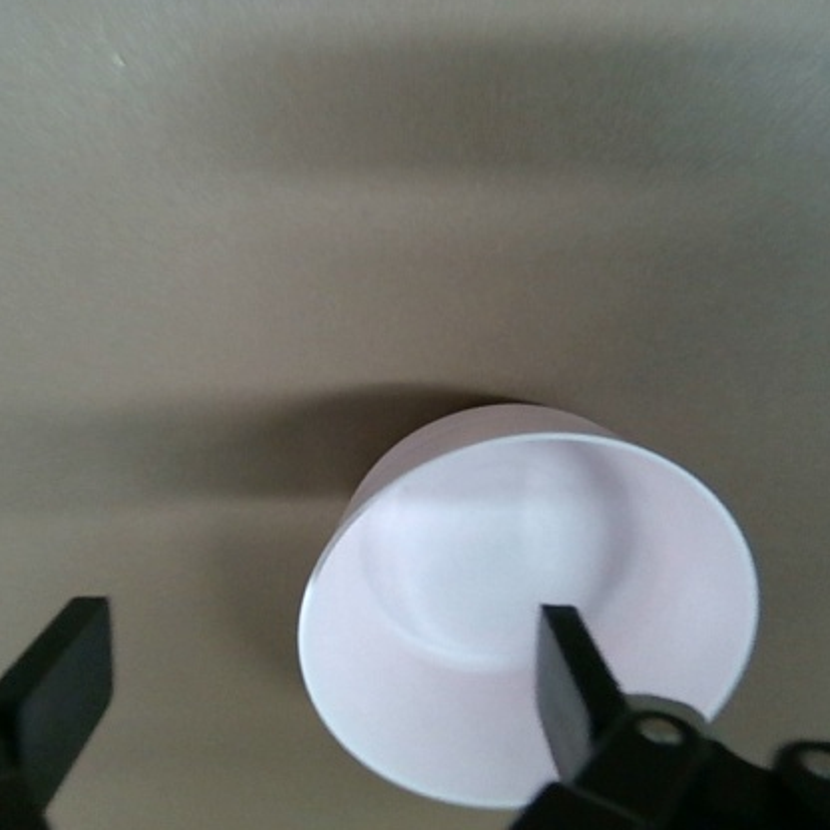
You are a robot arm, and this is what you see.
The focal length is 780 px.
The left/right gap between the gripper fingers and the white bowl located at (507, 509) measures 51 millimetres right.
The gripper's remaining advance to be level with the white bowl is 72 millimetres.
